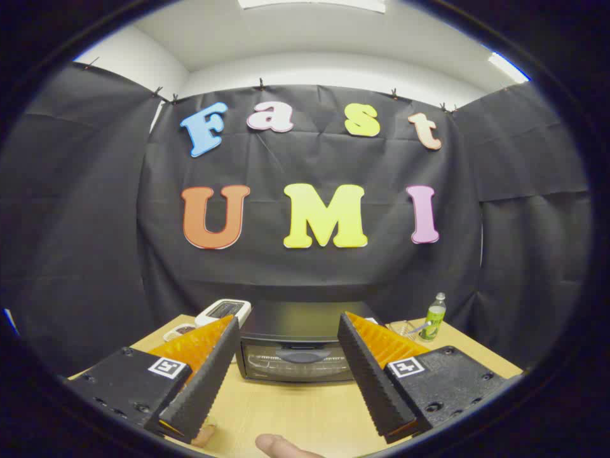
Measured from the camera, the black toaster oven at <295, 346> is 0.342 m away.
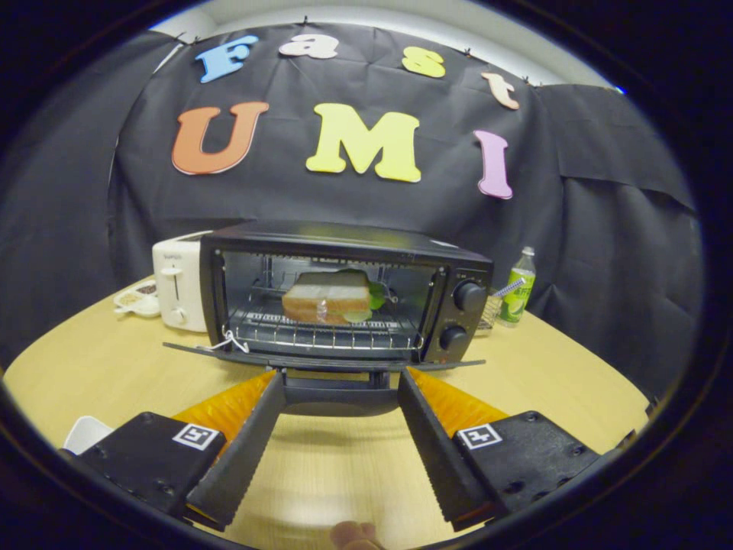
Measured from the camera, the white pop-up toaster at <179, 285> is 0.297 m away.
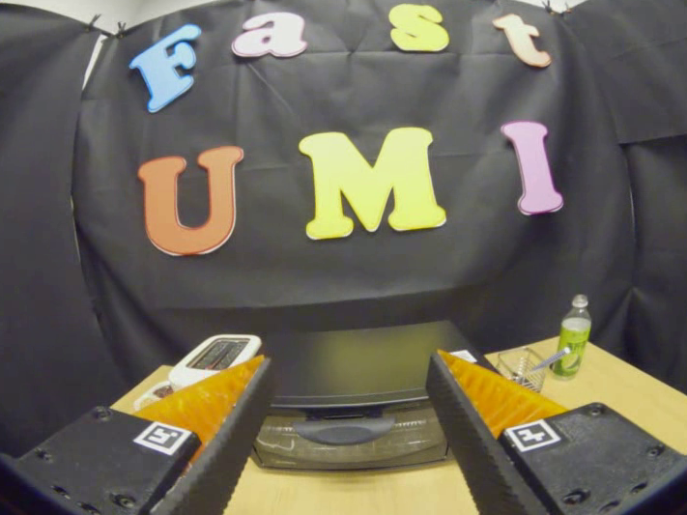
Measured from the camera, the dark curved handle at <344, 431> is 0.286 m away.
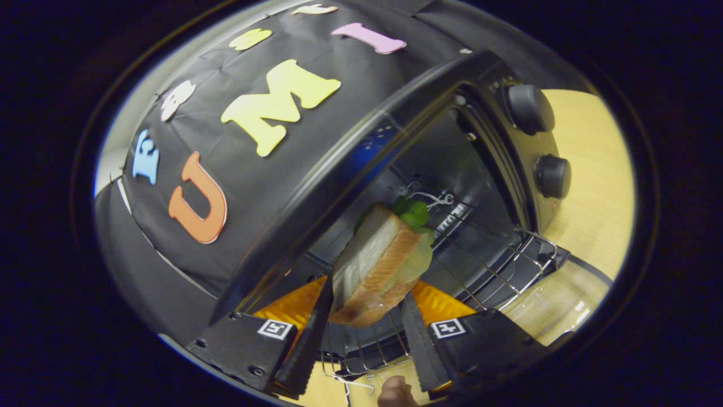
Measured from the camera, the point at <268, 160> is 0.459 m away.
